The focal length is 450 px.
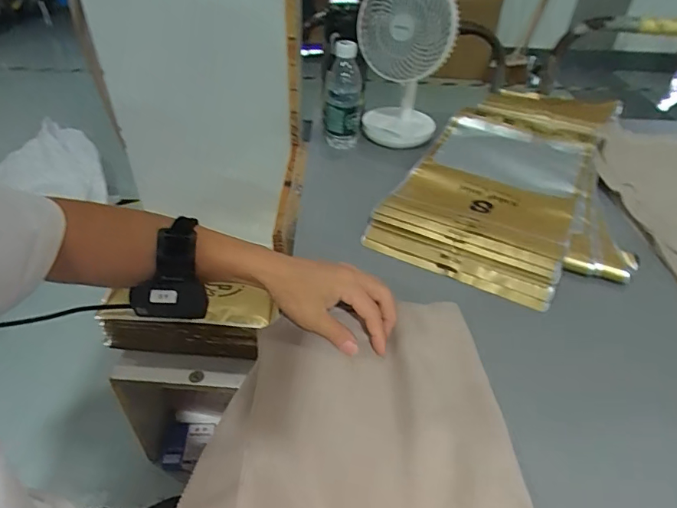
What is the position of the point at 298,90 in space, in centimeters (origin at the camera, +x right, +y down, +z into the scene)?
(-6.7, -27.2, 75.1)

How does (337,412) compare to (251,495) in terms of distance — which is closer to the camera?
(251,495)

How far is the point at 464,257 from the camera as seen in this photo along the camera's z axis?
0.572 m

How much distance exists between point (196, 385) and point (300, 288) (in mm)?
526

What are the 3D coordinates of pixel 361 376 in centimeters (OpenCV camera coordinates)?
(2.3, 12.2, 44.9)

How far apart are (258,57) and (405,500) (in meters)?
0.724

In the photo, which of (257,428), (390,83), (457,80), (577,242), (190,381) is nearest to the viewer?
(257,428)

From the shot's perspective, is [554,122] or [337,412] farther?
[554,122]

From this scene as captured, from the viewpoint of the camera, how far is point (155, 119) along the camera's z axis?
1.032m

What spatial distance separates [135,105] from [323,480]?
0.952 m

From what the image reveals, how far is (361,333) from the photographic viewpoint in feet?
1.629

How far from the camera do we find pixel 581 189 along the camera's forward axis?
0.684 metres

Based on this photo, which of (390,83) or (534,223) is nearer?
(534,223)

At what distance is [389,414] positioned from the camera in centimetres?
41.8

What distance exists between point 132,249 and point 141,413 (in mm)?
734

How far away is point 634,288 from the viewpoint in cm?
55.4

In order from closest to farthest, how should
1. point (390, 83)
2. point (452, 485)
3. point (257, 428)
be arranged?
point (452, 485) → point (257, 428) → point (390, 83)

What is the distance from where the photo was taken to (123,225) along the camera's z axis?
435 mm

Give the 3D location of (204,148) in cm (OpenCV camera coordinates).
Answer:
(-30.4, -23.8, 102.0)

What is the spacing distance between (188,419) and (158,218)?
30.79 inches

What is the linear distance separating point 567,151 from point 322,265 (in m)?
0.528

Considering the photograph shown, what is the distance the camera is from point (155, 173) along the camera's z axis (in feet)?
3.651

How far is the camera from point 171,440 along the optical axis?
1.054 m
